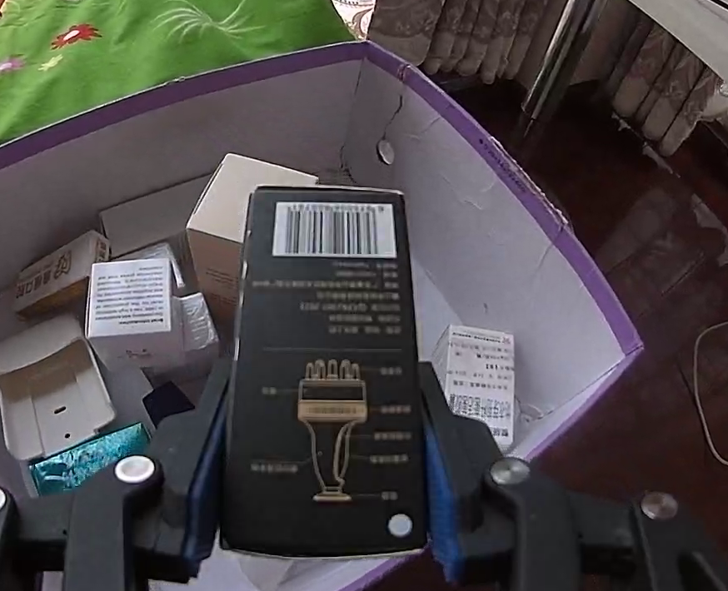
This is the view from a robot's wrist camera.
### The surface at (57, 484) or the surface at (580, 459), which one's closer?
The surface at (57, 484).

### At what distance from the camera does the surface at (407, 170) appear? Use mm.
~328 mm.

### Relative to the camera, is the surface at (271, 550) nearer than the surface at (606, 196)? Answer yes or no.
Yes.

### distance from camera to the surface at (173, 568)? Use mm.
~67 mm.

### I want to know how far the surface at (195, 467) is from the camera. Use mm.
~79 mm.

